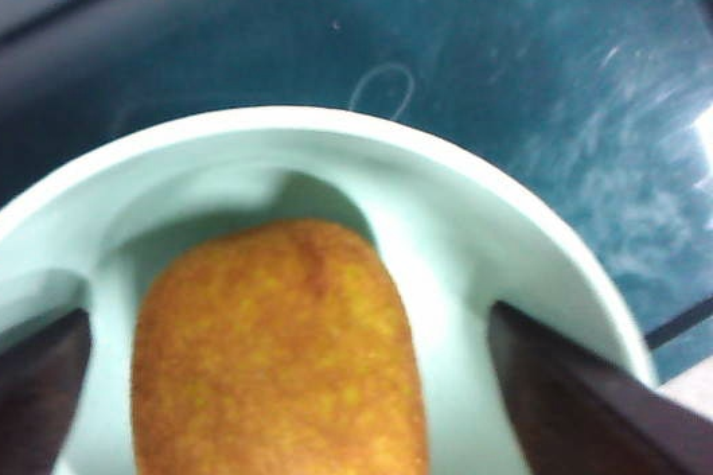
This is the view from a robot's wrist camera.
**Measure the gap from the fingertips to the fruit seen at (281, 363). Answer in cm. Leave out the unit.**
2.3

